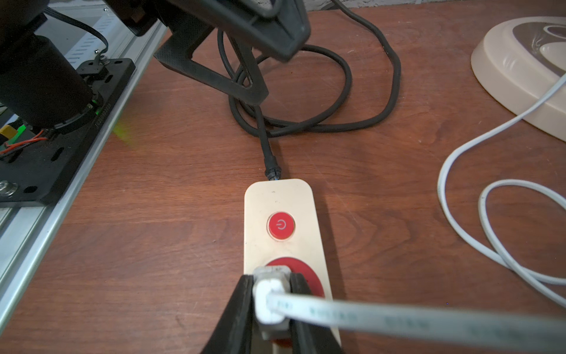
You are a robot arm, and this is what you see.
closer to camera (the spot at pixel (271, 159) vs the spot at pixel (146, 81)) ... the spot at pixel (271, 159)
line length the spot at pixel (274, 212) to the spot at pixel (188, 163) ... 0.099 m
the spot at pixel (102, 283) range from camera ... 0.133 m
the spot at pixel (274, 212) depth (from camera) ... 0.121 m
the spot at pixel (484, 168) z-depth ... 0.158 m
range to the spot at pixel (188, 163) ... 0.177 m
the spot at pixel (428, 105) camera range ... 0.196 m
